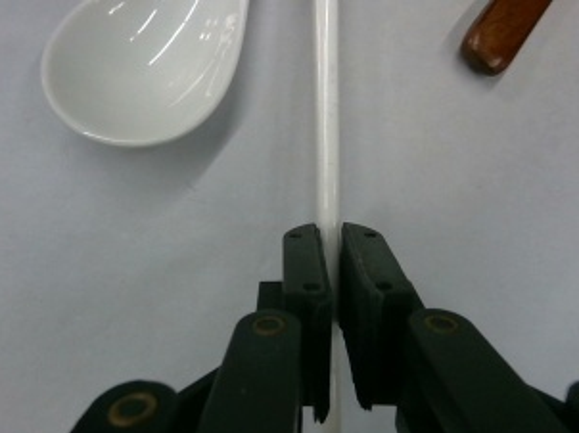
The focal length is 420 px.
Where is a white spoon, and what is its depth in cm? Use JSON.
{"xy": [140, 56], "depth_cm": 11.6}
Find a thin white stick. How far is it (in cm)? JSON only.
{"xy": [324, 161], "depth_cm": 11.3}
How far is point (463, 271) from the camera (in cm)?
12.7
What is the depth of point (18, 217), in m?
0.115
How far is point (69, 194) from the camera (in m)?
0.116
